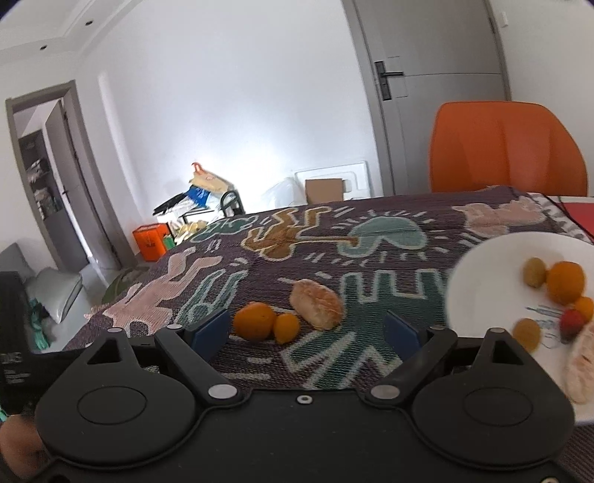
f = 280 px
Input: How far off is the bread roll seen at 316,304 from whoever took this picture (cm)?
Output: About 25.3 cm.
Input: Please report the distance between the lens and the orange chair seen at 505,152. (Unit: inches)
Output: About 21.9 in.
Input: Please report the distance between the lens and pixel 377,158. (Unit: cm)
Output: About 156.1 cm.
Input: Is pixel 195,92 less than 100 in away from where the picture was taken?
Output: Yes.
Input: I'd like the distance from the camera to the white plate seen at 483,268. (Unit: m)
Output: About 0.208 m.
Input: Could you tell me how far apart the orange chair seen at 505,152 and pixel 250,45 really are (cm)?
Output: About 157.8 cm.
